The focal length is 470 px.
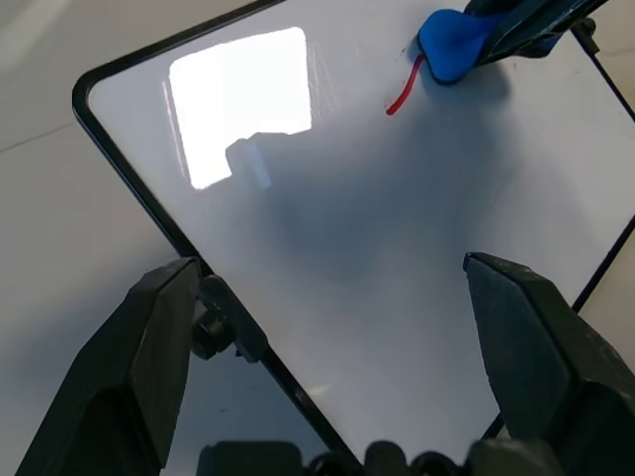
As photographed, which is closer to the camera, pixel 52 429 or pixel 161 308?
pixel 52 429

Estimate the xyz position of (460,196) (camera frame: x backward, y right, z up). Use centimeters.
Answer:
(-24.8, 7.5, 2.1)

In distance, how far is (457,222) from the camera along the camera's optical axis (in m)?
0.242

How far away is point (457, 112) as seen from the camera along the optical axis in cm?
26.2

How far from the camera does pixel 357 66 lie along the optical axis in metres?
0.245

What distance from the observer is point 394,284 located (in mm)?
220

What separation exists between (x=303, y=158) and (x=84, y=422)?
6.79 inches

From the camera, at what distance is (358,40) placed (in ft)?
0.816

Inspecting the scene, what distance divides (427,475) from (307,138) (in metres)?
0.184

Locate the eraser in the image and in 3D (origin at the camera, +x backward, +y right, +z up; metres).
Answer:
(456,45), at (-0.250, 0.073, 0.101)

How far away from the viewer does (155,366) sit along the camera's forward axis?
0.273ft

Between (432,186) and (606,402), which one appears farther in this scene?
(432,186)

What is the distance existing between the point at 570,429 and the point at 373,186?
0.539 ft

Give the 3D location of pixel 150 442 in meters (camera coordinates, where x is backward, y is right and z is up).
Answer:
(-0.078, -0.029, -0.036)

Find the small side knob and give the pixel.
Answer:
(207, 328)

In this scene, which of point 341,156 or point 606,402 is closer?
point 606,402

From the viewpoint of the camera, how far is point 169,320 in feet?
0.312

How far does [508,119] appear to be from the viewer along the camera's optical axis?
0.275 m

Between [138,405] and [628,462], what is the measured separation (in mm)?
75
